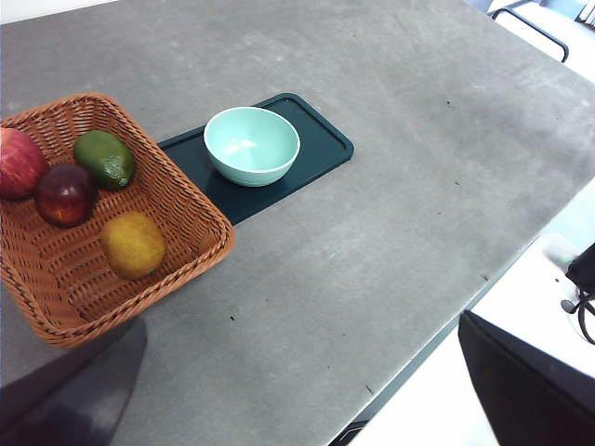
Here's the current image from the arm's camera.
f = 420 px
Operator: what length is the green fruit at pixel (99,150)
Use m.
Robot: roughly 0.075 metres
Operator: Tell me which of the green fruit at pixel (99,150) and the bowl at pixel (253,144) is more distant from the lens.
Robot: the bowl
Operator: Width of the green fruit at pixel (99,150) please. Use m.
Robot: roughly 0.049 metres
